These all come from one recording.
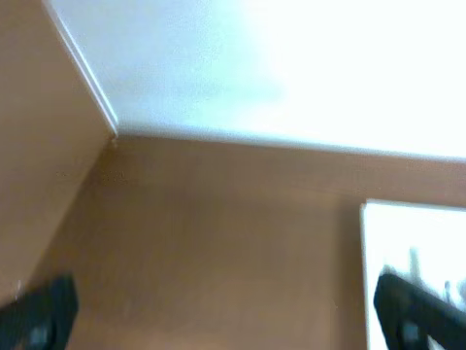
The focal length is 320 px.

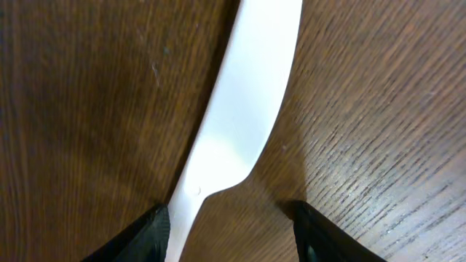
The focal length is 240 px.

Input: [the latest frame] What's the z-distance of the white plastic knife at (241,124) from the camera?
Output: 0.079 meters or so.
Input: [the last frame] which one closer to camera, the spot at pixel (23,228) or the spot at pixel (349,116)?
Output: It looks like the spot at pixel (349,116) is nearer.
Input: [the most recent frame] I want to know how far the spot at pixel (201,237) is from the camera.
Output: Roughly 0.111 meters from the viewpoint.
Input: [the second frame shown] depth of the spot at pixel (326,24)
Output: Looks like 0.062 meters.
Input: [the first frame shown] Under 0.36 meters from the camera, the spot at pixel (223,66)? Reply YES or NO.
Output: NO
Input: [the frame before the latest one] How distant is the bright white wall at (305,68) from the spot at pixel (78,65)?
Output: Around 0.450 meters, point to point.
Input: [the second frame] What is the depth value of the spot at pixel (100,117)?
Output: Somewhere near 0.084 meters.
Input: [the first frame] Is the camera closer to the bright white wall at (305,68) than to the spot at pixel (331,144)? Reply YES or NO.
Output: YES
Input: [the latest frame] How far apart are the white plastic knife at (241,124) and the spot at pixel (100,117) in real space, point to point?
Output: I get 0.051 meters.
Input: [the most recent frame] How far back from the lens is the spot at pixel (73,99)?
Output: Close to 0.082 meters.
